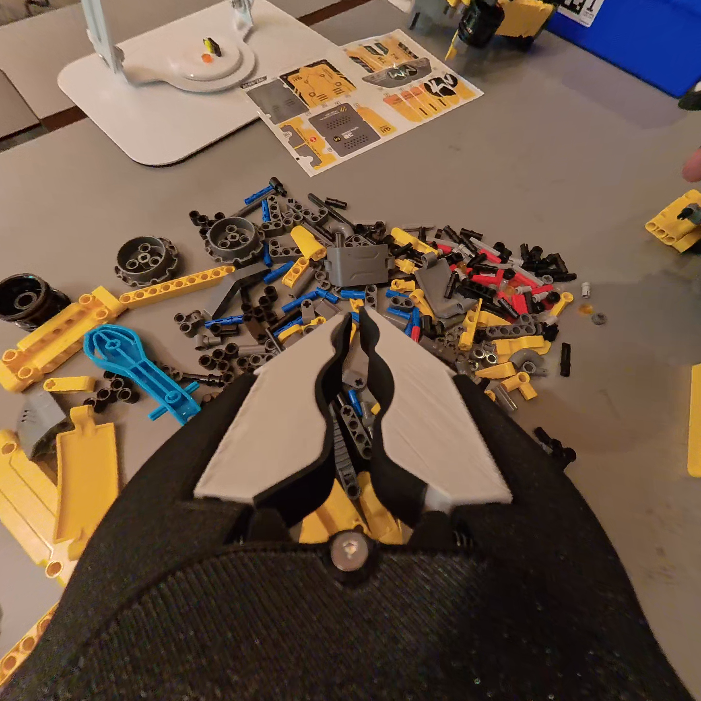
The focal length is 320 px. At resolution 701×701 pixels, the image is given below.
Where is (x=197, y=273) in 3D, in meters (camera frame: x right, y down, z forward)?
(-0.103, -0.053, 0.220)

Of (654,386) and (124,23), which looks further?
(124,23)

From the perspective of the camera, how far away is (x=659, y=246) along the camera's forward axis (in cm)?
23.7

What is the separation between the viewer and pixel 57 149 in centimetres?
25.9

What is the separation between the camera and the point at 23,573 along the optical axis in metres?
0.157

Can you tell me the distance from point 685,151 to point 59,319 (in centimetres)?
49.7

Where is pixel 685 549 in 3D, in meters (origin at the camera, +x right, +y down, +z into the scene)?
(0.172, 0.101, 0.165)

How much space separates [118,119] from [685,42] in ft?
1.603

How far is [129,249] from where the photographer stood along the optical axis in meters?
0.213

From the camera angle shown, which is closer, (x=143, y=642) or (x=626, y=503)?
(x=143, y=642)

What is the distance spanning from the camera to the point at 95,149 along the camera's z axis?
26.1 centimetres

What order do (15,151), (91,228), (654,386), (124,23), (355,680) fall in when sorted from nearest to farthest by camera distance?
(355,680) → (654,386) → (91,228) → (15,151) → (124,23)

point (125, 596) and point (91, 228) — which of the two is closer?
point (125, 596)

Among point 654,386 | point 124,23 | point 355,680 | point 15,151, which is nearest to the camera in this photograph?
point 355,680

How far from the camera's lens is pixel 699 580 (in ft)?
0.526

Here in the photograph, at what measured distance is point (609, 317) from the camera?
0.703 feet

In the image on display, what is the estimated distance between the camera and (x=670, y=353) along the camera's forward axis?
8.08 inches

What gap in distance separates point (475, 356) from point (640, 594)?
13.8 centimetres

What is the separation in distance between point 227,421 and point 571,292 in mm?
238

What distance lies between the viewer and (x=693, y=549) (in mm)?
165

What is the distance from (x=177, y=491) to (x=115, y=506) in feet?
0.036

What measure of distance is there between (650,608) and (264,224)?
304mm

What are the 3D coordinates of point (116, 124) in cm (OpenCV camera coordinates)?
(-19.2, -18.6, 26.6)
